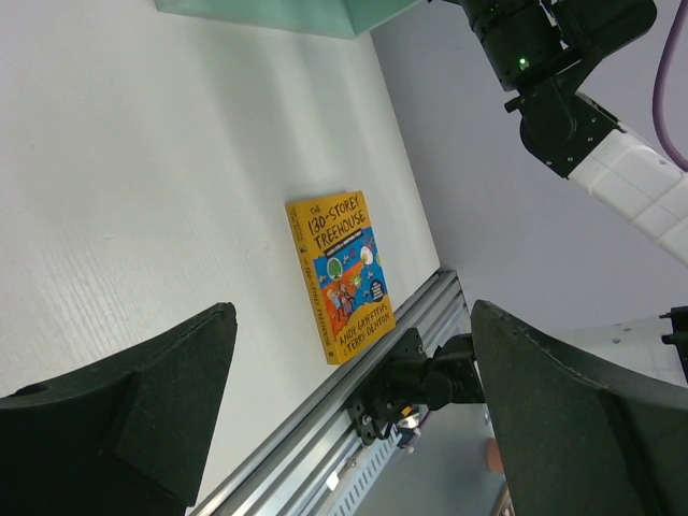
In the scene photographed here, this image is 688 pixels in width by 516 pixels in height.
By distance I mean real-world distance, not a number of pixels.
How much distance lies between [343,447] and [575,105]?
17.31 inches

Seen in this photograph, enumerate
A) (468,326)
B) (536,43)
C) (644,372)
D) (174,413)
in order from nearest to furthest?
(174,413), (536,43), (644,372), (468,326)

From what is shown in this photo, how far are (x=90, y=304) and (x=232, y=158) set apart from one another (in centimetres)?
20.1

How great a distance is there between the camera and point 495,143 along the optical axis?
0.71 m

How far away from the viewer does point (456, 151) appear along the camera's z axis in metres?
0.75

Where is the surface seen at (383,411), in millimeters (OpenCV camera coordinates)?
(45, 202, 556)

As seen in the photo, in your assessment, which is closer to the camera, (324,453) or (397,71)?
(324,453)

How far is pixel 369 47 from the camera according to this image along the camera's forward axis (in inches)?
27.48

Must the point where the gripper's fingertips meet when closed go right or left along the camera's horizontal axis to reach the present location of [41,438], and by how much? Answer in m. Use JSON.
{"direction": "left", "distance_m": 0.044}

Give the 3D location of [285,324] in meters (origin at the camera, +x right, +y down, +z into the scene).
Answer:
(-0.071, 0.072, 0.464)

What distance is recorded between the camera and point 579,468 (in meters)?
0.08

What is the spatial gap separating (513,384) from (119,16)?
425 mm

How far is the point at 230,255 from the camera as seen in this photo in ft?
1.37

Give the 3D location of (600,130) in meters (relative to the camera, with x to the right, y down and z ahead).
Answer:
(0.210, -0.107, 0.348)

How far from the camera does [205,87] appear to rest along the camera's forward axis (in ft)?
1.39

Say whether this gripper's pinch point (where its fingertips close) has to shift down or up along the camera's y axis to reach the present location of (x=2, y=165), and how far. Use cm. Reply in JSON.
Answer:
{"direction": "up", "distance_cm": 8.2}

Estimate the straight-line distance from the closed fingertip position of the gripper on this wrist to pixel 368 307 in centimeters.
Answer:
41.0

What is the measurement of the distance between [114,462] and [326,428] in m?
0.45

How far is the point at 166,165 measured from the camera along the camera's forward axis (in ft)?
1.23

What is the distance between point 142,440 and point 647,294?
2.602ft

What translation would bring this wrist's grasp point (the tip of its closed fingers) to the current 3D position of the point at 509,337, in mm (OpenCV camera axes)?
(41, 2, -38)

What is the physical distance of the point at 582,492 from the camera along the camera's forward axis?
3.00 inches

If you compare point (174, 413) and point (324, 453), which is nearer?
point (174, 413)

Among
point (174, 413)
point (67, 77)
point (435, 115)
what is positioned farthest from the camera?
point (435, 115)

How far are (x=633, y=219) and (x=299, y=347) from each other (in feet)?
1.15

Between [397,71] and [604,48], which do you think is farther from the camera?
[397,71]

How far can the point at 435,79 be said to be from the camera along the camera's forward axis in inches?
28.27
